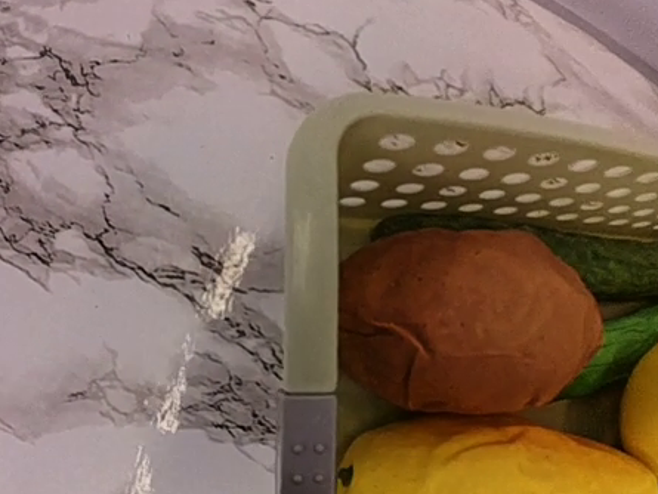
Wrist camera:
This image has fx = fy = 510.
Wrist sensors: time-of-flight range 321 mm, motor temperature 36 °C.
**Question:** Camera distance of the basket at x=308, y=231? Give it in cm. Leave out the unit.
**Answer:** 9.8

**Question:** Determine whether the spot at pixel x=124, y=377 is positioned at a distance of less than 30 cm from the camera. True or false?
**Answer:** true

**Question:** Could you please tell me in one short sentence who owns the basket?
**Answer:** I'm afraid the photo can't show who owns it.

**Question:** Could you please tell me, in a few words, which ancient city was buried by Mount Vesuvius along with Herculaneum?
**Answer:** Pompeii, in AD 79.

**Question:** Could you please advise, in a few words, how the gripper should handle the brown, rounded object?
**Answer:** Grip gently around its sides.

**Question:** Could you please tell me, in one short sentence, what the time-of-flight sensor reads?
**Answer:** The time-of-flight sensor reads 321 mm.

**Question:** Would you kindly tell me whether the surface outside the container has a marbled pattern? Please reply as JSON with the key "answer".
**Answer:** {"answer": "yes"}

